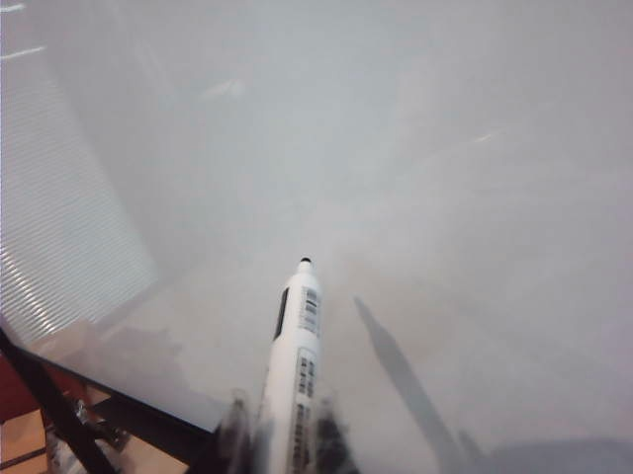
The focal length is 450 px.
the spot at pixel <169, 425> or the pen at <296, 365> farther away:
The spot at pixel <169, 425>
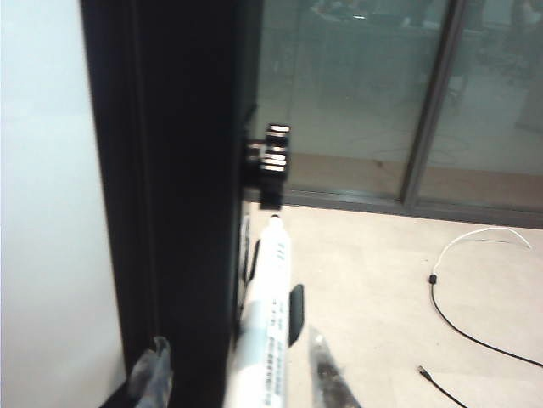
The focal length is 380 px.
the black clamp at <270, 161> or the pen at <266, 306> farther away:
The pen
